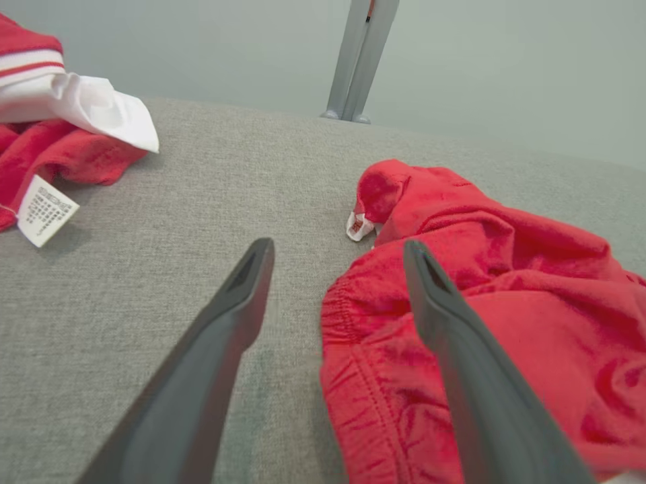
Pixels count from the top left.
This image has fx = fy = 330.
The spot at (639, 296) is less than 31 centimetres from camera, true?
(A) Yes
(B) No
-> (A) Yes
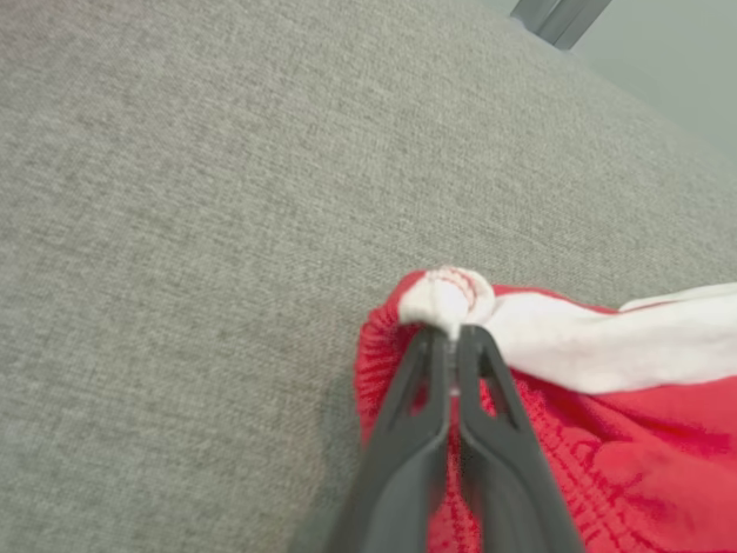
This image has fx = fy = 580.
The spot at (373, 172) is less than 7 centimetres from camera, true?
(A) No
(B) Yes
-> (A) No
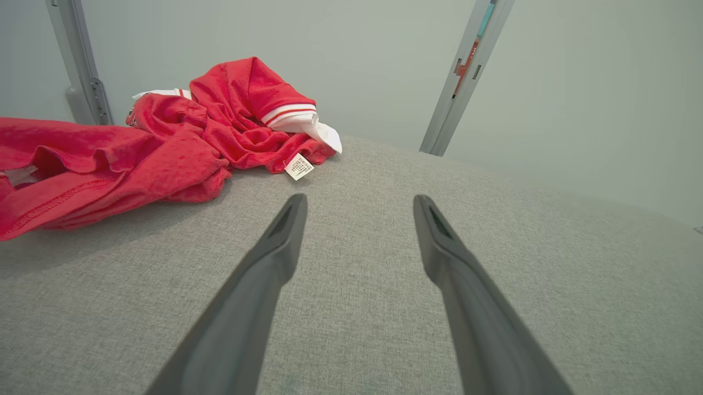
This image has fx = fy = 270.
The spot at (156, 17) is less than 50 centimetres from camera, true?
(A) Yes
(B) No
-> (B) No
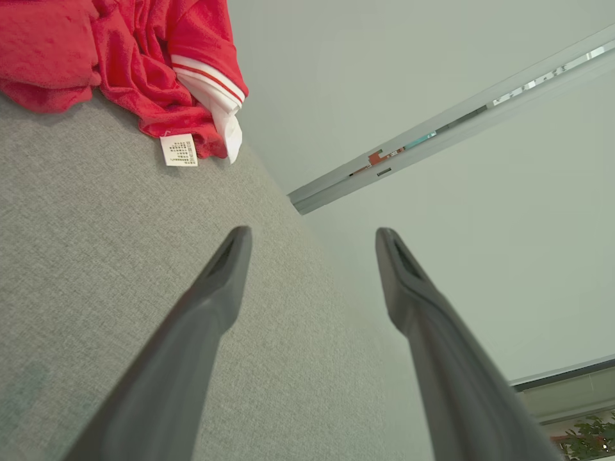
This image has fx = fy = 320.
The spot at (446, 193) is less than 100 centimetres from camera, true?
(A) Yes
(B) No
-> (A) Yes
